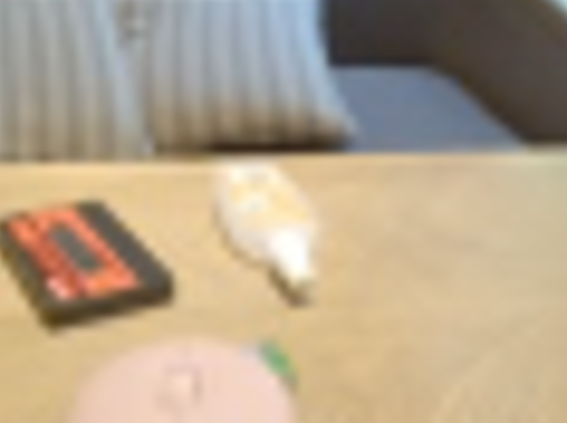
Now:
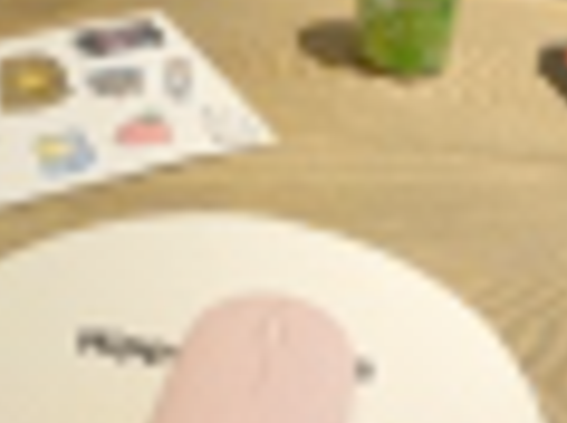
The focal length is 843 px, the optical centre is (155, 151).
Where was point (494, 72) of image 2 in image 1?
out of view
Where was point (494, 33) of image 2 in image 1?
out of view
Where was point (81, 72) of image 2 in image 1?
out of view
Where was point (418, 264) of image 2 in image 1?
out of view
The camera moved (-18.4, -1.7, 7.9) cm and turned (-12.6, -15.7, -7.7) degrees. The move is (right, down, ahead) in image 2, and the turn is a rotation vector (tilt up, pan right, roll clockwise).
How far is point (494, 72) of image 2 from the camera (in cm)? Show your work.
In image 1: out of view, so can't triangulate
Depth ≈ 46.7 cm
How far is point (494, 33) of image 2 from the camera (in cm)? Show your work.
In image 1: out of view, so can't triangulate
Depth ≈ 51.0 cm
